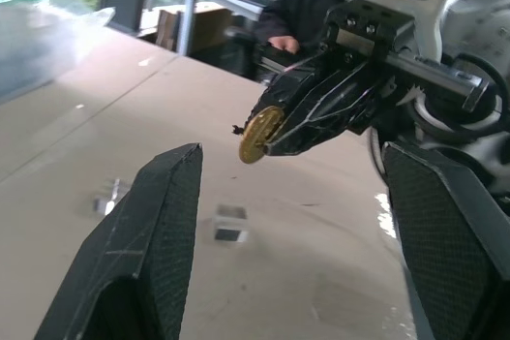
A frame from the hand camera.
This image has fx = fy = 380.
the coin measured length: 1.0 in
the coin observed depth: 5.8 in
